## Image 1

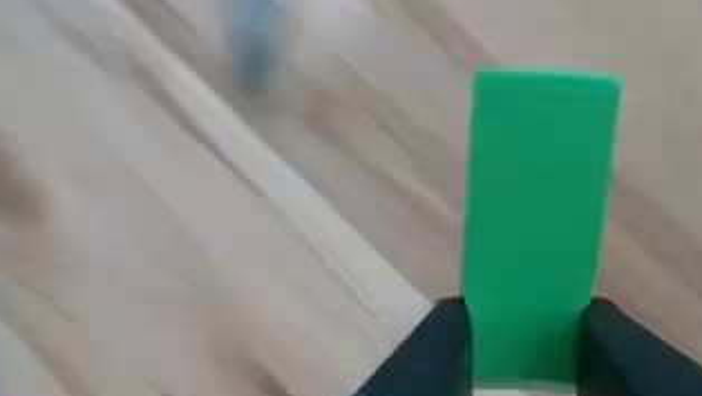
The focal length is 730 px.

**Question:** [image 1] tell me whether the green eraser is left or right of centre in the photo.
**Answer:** right

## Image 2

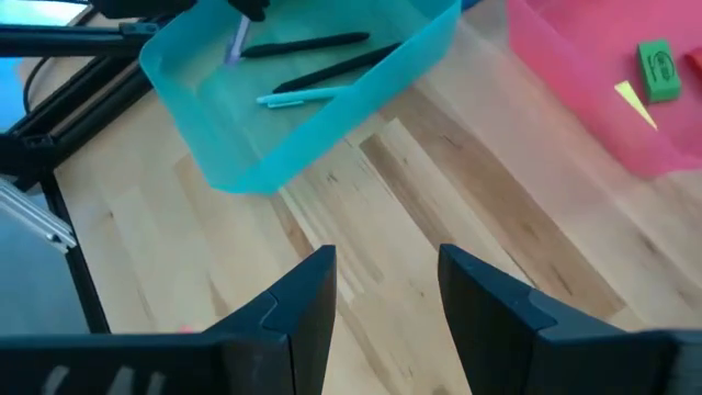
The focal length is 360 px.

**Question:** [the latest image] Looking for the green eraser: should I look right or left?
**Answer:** right

